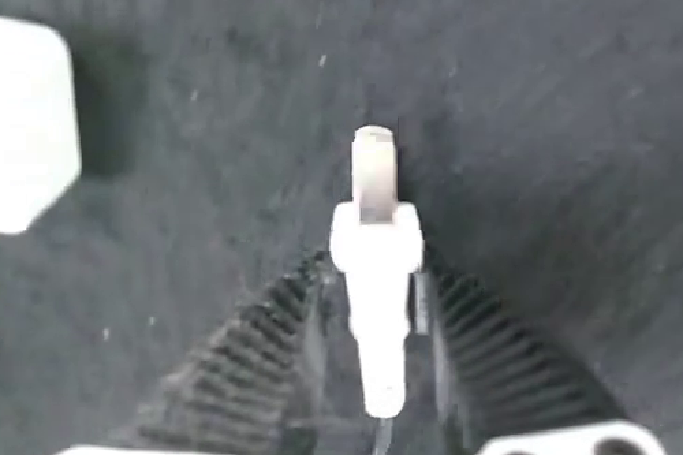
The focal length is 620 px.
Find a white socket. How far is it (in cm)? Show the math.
Position in the image: (23, 138)
Edges: (32, 23), (32, 223)
Size in the image = 223 - 23 = 200 px
True size: about 3.3 cm
Distance from the camera = focal length * true size / size in the image = 620 * 3.3 / 200 = 10.2 cm
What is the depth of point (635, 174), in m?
0.113
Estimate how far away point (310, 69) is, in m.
0.106
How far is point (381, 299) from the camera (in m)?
0.116
